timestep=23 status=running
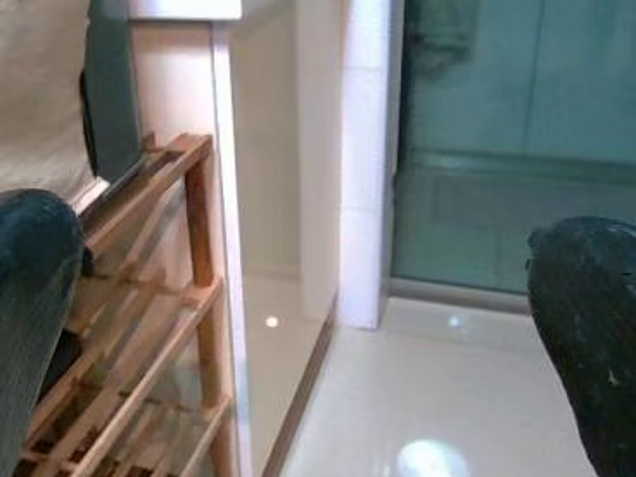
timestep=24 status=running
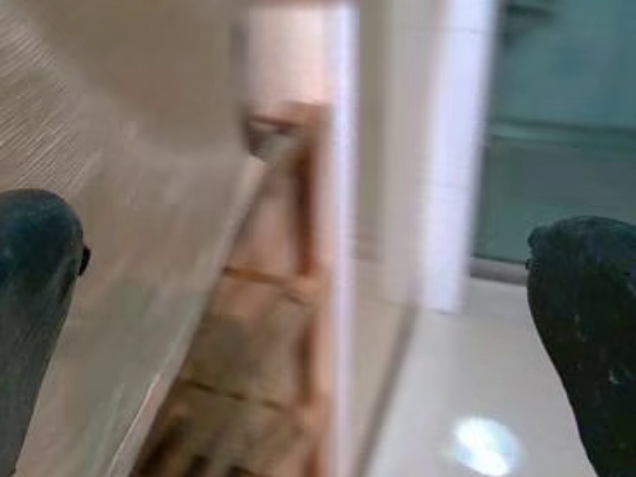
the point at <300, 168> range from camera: 25.6 inches.
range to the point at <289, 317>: 28.0 inches.
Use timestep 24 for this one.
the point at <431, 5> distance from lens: 38.4 inches.
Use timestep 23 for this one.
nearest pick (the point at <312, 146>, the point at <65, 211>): The point at <65, 211>.
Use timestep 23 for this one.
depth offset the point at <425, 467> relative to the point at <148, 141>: 16.4 inches.
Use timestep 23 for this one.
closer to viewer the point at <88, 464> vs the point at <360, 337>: The point at <88, 464>.
